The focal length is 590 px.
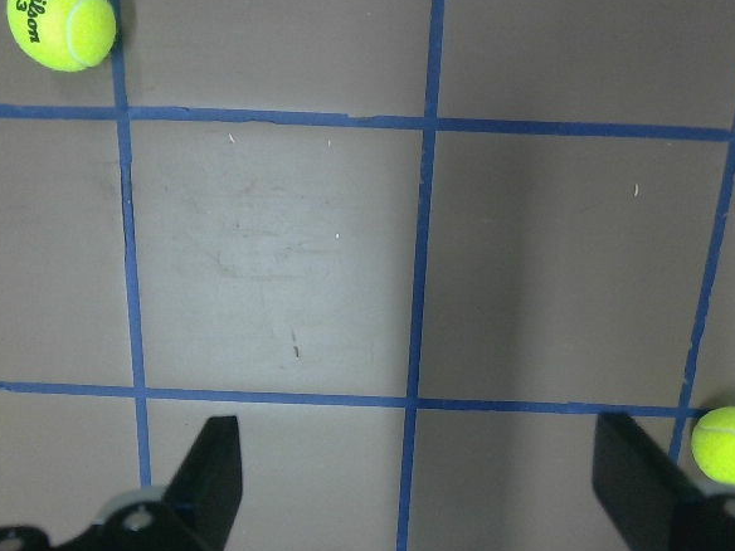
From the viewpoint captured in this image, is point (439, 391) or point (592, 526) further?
point (592, 526)

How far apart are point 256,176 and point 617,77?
28.5 cm

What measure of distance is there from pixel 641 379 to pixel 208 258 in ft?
1.246

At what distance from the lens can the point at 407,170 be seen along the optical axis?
0.461 meters

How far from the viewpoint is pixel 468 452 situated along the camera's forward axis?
1.714 feet

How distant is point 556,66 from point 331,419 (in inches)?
13.41

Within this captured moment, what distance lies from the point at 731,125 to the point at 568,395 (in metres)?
0.251

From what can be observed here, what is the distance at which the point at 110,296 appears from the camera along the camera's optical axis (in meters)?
0.490

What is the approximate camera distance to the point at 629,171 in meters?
0.459

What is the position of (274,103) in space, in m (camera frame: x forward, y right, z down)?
(0.450, -0.070, -0.131)

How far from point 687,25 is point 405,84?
21.2 cm

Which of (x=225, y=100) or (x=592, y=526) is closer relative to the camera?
(x=225, y=100)

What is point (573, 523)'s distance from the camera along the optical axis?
0.540 m

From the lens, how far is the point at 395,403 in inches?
20.12

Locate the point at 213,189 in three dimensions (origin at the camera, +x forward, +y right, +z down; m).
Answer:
(0.466, -0.122, -0.068)

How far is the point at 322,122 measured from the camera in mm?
453

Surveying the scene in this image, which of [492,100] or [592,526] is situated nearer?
[492,100]

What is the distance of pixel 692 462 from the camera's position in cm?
52.1

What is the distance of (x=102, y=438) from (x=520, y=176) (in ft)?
1.391

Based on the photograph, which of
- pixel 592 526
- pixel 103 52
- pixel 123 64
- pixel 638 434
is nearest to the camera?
pixel 638 434

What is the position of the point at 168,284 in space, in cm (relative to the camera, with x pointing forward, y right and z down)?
(48.6, -16.4, 0.8)

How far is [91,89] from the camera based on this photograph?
0.448m

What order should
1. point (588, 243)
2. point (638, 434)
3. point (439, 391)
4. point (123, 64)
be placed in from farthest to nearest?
point (439, 391) → point (588, 243) → point (123, 64) → point (638, 434)
